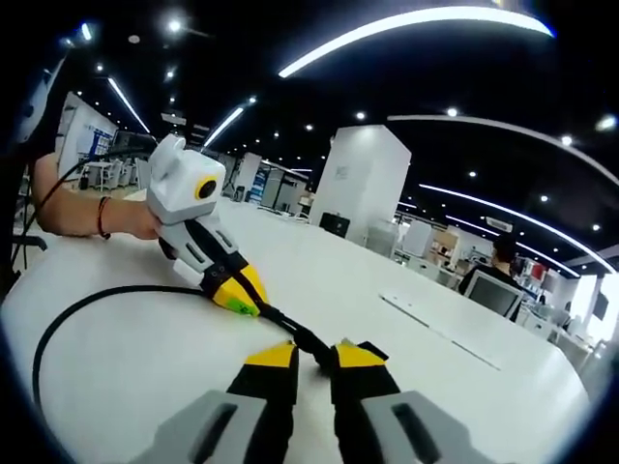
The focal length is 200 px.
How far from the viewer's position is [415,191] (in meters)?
4.84

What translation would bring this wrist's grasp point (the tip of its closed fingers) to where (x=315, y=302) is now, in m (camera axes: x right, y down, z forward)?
(-0.006, 0.023, 0.149)

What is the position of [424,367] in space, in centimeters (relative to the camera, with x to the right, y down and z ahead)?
(12.7, 13.8, 17.5)

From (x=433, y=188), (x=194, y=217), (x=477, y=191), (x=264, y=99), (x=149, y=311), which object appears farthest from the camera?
(x=433, y=188)

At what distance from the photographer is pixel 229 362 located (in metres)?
0.12

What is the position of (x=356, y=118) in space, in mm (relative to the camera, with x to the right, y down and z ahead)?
(779, -2239, 3001)

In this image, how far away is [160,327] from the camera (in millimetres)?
123

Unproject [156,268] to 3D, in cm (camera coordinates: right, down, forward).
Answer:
(-19.5, 2.8, 20.0)

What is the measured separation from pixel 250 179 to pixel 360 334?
5.68 metres

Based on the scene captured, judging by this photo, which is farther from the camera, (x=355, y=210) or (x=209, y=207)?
(x=355, y=210)

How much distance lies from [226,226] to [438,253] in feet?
9.13

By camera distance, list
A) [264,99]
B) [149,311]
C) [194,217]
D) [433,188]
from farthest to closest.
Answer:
[433,188] > [264,99] > [194,217] > [149,311]

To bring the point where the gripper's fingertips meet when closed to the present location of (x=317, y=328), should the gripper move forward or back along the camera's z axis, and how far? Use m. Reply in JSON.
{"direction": "forward", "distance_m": 0.086}

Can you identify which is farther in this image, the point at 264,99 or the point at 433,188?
the point at 433,188

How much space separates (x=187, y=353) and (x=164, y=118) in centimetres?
640.4

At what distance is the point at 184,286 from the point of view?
0.634 ft

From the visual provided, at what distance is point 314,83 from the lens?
235.4 centimetres

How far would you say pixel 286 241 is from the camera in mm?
610

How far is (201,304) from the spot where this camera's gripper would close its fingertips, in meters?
0.13

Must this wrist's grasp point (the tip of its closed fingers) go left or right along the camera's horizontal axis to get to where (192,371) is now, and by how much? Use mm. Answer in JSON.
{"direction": "left", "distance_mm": 91}

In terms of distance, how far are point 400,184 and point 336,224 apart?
1.52 meters

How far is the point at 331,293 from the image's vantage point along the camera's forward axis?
327 mm

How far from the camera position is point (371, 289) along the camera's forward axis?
0.41 m

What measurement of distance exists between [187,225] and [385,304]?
334 mm

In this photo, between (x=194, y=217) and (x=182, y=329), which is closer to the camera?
(x=182, y=329)

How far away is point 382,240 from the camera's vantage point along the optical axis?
2.48 m

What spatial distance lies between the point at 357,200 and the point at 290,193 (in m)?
2.87
